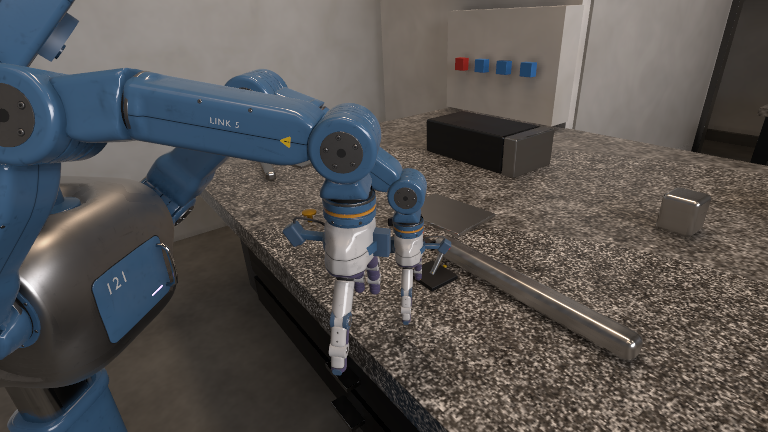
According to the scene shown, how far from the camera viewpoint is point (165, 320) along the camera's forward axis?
2.48 meters

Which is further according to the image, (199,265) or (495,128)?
(199,265)

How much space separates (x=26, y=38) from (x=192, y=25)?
280.8 centimetres

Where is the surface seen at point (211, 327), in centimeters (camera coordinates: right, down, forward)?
(-98.0, 63.4, 240.6)

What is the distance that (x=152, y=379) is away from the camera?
2.08 metres

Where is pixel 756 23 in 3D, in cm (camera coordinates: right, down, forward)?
(393.6, -203.4, 447.6)

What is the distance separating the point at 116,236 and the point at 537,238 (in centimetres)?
120.0

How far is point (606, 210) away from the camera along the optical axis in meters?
1.58

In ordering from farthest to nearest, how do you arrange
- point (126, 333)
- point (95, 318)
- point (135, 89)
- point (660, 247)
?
point (660, 247) → point (126, 333) → point (95, 318) → point (135, 89)

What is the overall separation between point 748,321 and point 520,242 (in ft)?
1.95

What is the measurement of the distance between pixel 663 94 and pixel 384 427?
10.647ft

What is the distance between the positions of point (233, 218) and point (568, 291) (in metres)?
1.14

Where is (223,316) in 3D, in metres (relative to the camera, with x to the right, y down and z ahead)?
(-0.944, 0.591, 2.490)

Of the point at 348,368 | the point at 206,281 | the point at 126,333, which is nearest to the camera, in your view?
the point at 126,333

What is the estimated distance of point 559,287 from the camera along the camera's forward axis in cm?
116.8

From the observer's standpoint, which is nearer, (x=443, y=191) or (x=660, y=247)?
(x=660, y=247)

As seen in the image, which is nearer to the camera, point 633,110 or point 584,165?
point 584,165

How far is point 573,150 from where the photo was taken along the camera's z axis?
2237 mm

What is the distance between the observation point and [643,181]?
5.951ft

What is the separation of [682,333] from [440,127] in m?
1.47

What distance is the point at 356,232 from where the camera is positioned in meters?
0.46

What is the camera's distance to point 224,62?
3.16 meters

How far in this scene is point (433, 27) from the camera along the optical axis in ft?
10.75
